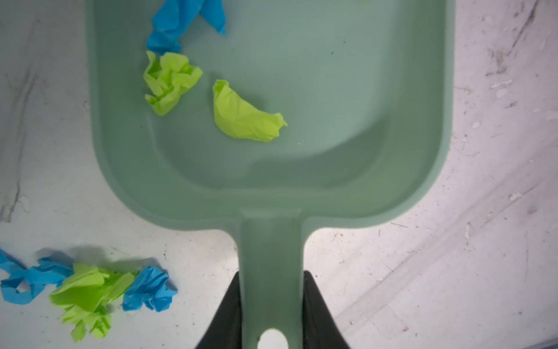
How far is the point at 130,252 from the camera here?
0.133 meters

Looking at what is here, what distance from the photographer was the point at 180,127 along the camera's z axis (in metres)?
0.103

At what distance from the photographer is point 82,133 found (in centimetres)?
11.0

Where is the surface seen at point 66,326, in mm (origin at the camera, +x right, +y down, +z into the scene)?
(-162, 113, 153)

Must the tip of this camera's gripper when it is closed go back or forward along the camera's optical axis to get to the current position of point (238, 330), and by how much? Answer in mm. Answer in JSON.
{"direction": "back", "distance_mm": 22}

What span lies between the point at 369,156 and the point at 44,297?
0.242m

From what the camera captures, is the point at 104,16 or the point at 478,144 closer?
the point at 104,16

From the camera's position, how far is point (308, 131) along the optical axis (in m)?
0.103

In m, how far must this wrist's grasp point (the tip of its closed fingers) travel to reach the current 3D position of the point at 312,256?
0.050

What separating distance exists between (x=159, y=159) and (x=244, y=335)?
3.30 inches

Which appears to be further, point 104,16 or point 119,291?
point 119,291

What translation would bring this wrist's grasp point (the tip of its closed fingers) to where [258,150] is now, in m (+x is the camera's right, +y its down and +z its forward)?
(-0.008, -0.062, 0.011)

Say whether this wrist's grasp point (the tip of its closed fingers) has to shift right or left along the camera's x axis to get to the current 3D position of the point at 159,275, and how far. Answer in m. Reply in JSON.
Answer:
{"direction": "left", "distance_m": 0.077}

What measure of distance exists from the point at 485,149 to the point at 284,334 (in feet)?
0.476

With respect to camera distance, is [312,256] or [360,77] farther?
[312,256]

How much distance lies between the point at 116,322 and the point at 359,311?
0.615 feet

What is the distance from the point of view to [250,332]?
0.239ft

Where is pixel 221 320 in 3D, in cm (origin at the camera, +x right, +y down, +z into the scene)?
(-1.8, 4.7, 6.6)

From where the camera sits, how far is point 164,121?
101 mm

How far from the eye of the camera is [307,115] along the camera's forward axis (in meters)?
0.102

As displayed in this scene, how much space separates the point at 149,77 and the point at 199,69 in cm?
2.3

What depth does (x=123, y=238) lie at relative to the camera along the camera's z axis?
0.426 ft

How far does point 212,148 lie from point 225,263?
7.8 cm

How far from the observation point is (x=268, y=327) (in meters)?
0.073

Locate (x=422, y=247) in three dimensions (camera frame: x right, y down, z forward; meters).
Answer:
(0.102, 0.049, 0.135)
